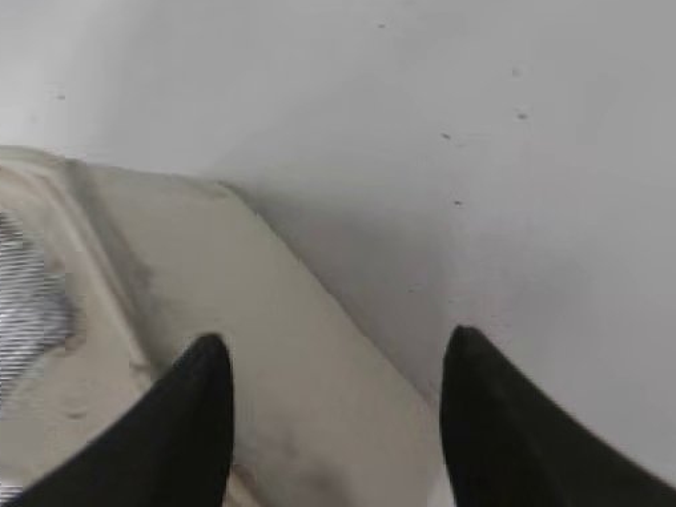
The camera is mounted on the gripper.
Now determine: the spot at pixel <326, 495> or the spot at pixel <156, 65>, which is farther from the camera?

The spot at pixel <156, 65>

Estimate the distance that separates the spot at pixel <487, 276> and the spot at pixel <326, 495>.

12 centimetres

How much distance separates the camera from the spot at pixel <406, 260>?

27 centimetres

Of the spot at pixel <168, 47> and the spot at pixel <236, 273>, which one is farther from the camera?

The spot at pixel <168, 47>

Tell me how far into the scene the spot at pixel <487, 276> sits, measured from the camera.

26 centimetres

How much distance separates the camera from the spot at pixel <599, 152>?

25 centimetres

How far would I have to move to get from the spot at pixel <599, 152> to the spot at pixel <156, 65> in a straight line?

19 centimetres

